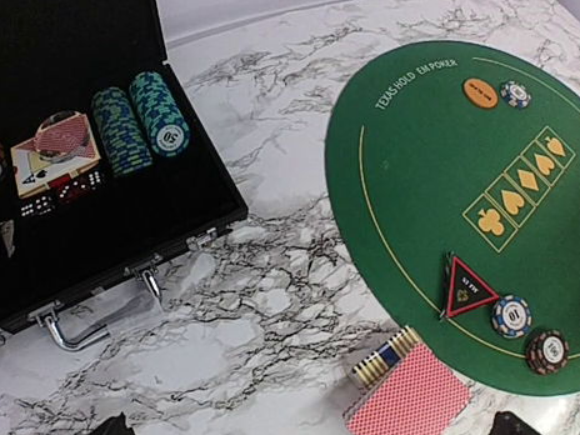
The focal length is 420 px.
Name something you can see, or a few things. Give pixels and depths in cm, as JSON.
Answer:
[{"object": "red-rimmed triangle", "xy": [470, 286], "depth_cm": 36.5}, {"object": "orange button", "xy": [479, 91], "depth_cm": 49.9}, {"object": "black hinged case", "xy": [49, 168], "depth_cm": 36.4}, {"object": "red-backed card deck", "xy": [409, 405], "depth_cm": 29.1}]

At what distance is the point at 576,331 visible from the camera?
0.36 metres

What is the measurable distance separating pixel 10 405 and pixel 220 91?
15.19 inches

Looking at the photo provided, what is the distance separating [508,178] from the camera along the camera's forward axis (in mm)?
440

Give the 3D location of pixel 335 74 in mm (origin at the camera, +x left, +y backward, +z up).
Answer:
(-54, -487, 173)

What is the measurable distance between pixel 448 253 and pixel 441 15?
16.07 inches

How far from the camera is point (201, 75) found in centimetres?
46.7

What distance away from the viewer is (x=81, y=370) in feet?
1.03

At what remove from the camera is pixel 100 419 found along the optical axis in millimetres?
297

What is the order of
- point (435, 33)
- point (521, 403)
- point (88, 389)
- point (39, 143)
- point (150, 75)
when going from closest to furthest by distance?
point (88, 389)
point (521, 403)
point (39, 143)
point (150, 75)
point (435, 33)

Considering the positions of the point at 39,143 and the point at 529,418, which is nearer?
the point at 529,418

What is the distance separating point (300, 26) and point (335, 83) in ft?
0.37

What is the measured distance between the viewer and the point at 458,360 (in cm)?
34.2

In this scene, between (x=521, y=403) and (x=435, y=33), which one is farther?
(x=435, y=33)

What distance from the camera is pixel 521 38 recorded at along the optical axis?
58.8 centimetres

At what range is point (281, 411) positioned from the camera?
0.32 metres

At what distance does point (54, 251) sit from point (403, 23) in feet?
1.75

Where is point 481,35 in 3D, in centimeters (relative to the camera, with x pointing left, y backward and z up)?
(-29.7, -57.1, 28.6)
